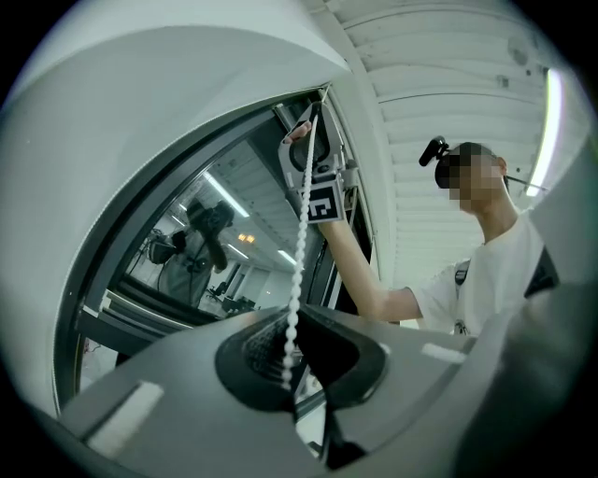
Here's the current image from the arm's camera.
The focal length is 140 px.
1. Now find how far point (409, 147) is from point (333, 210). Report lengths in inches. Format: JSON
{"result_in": 59}
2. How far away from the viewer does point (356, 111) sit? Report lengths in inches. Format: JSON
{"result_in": 31}
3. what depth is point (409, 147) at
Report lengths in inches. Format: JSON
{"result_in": 38}
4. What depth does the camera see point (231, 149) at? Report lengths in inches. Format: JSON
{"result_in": 11}
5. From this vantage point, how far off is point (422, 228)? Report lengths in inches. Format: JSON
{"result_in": 63}
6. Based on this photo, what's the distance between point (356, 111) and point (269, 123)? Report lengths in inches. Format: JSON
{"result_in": 34}
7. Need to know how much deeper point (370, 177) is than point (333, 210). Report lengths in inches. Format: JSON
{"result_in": 40}
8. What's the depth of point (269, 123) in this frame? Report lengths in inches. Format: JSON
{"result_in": 15}
